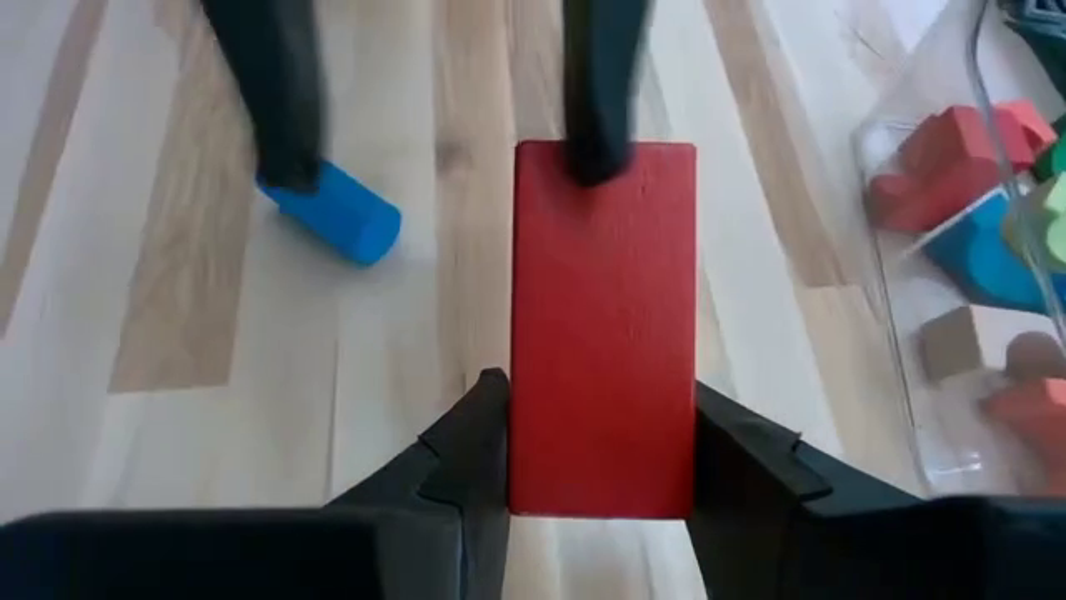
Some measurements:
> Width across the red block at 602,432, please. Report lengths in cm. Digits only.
2.9
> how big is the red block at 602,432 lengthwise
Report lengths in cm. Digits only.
5.3
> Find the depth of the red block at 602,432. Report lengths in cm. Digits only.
8.7
